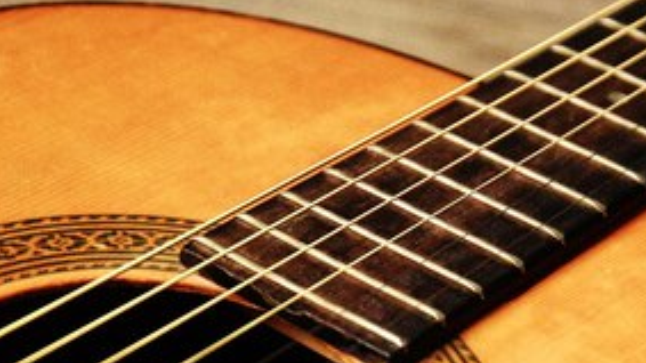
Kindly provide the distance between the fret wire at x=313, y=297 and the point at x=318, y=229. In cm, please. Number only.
2.4
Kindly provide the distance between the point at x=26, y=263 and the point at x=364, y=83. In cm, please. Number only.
10.4
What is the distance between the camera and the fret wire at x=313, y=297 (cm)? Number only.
50.3
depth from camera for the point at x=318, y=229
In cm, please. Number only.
52.1
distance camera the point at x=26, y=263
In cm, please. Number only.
50.7
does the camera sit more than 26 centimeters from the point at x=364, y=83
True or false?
true
